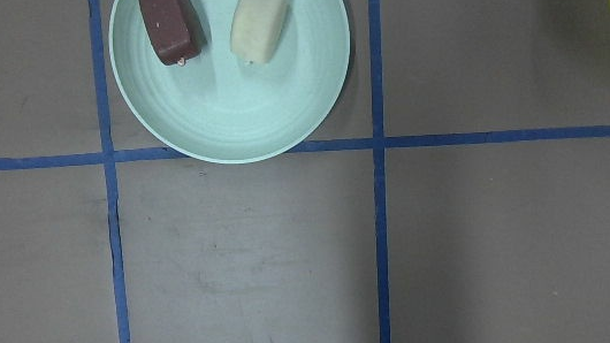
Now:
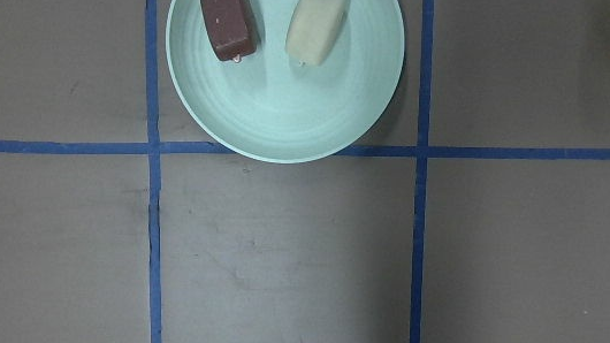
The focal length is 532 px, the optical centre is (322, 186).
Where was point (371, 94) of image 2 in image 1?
[321, 89]
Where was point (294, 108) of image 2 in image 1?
[245, 108]
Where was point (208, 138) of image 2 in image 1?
[161, 144]
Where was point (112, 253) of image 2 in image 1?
[75, 265]
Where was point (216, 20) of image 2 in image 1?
[157, 24]
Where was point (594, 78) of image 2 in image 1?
[546, 57]
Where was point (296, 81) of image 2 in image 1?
[245, 80]
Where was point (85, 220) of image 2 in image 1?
[46, 234]
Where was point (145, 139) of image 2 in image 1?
[99, 149]
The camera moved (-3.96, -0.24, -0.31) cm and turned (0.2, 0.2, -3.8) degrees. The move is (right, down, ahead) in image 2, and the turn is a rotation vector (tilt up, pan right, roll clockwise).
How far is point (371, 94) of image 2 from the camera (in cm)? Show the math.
Match in image 1: (321, 89)
Lens distortion: small
Without the rotation = (321, 89) rotated by (-0.2, -0.2, 3.8) degrees = (326, 91)
Disparity in x = 326 - 371 = -45 px
Pixels from centre = 326 - 322 = 4 px
Depth = (focal length × move right - pixels from centre × move ahead) / disparity = (532 × (-3.96) - 4 × (-0.31)) / (-45) = (-2106.72 - (-1.24)) / (-45) = -2105.48 / (-45) = 46.8 cm
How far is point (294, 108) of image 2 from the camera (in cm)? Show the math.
Match in image 1: (245, 108)
Lens distortion: small
Without the rotation = (245, 108) rotated by (-0.2, -0.2, 3.8) degrees = (248, 105)
Disparity in x = 248 - 294 = -46 px
Pixels from centre = 248 - 322 = -74 px
Depth = (focal length × move right - pixels from centre × move ahead) / disparity = (532 × (-3.96) - (-74) × (-0.31)) / (-46) = (-2106.72 - 22.94) / (-46) = -2129.66 / (-46) = 46.3 cm
